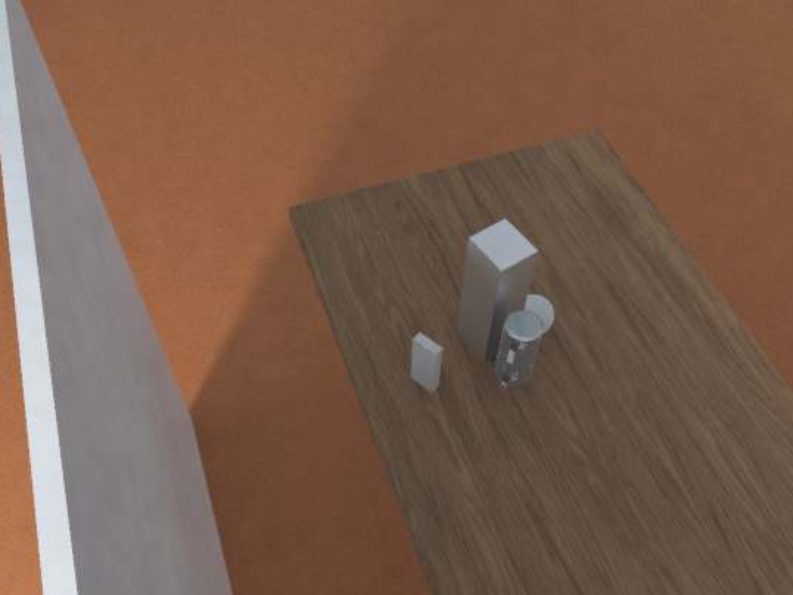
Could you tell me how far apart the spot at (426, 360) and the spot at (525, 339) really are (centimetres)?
14
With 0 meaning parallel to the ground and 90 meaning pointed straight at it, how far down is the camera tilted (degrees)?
53
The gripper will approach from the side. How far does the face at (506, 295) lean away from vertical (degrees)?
0
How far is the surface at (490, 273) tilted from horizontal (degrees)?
89
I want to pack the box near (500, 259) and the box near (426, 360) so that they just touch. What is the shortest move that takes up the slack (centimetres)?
8
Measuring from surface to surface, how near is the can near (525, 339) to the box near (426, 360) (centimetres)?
9
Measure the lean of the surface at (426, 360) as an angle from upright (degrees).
0
